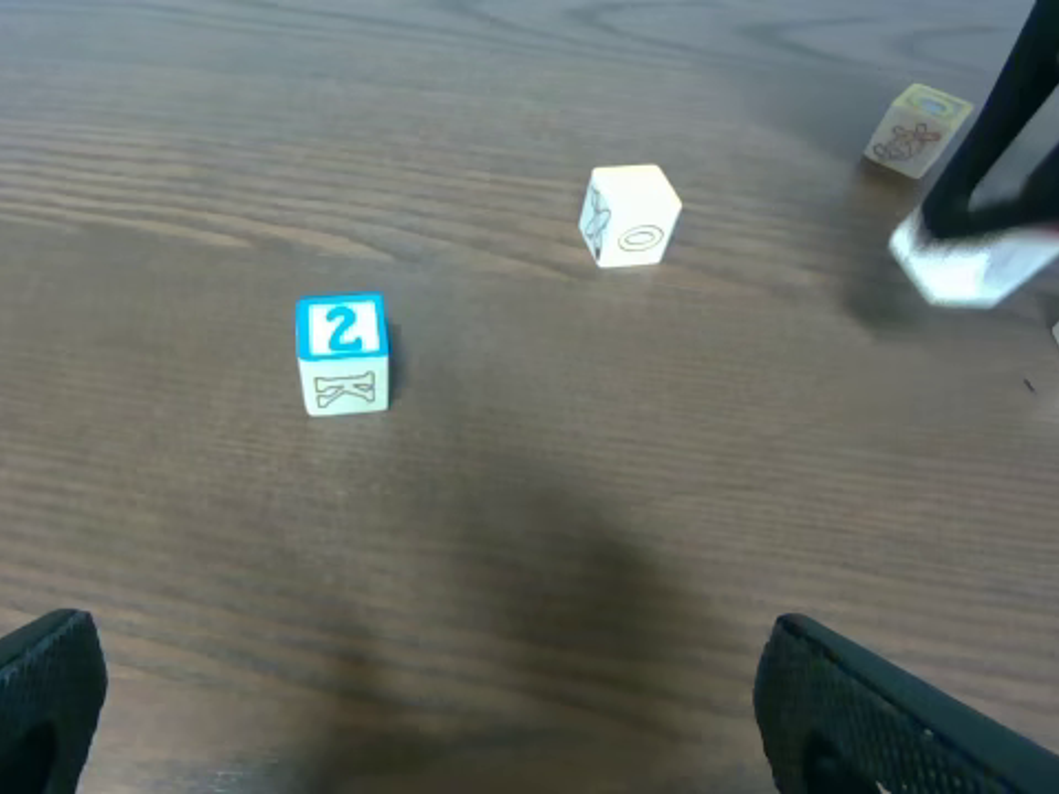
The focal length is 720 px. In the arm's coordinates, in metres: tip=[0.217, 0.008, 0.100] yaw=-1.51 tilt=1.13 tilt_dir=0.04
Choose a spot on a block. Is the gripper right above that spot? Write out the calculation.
Block: at (632, 208)
Where the gripper would land: below the image
Error right in the image ~ 0.087 m
Error up in the image ~ 0.208 m
Image right, in the arm's axes = (cos(yaw), sin(yaw)) = (cos(-1.51), sin(-1.51)) = (0.061, -0.998)
Image up, in the arm's axes = (-sin(yaw), cos(yaw)) = (0.998, 0.061)
Move = error right * image right + error up * image up = 0.087 * (0.061, -0.998) + 0.208 * (0.998, 0.061) = (0.213, -0.074) m
Target = tip + move = (0.217, 0.008) + (0.213, -0.074) = (0.430, -0.066) m
Length of the move = sqrt(0.213**2 + (-0.074)**2) = 0.225 m
Lined up (within 0.02 m)? 0.225 >= 0.02, so no
